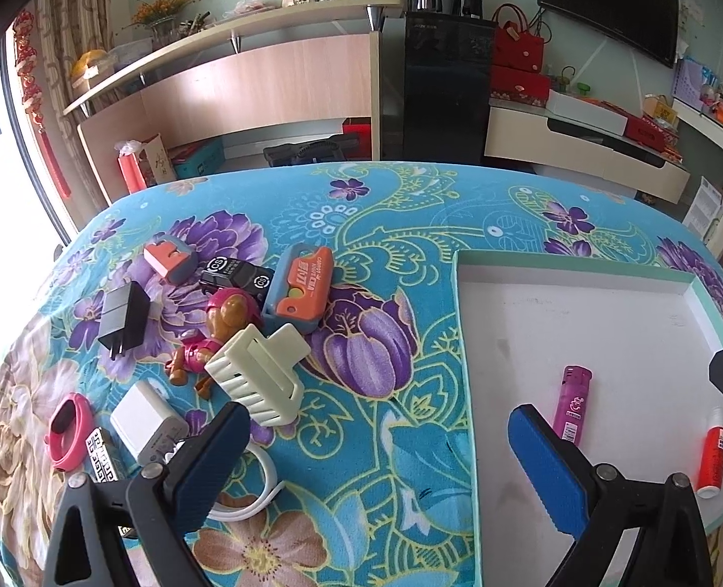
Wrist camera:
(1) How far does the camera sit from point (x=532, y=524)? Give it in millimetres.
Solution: 110
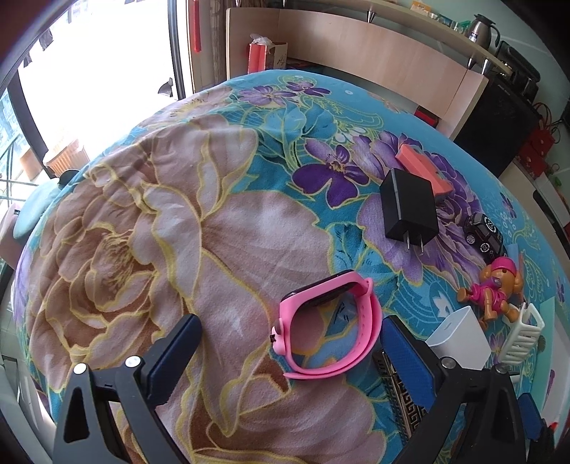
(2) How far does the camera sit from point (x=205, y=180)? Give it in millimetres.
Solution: 148
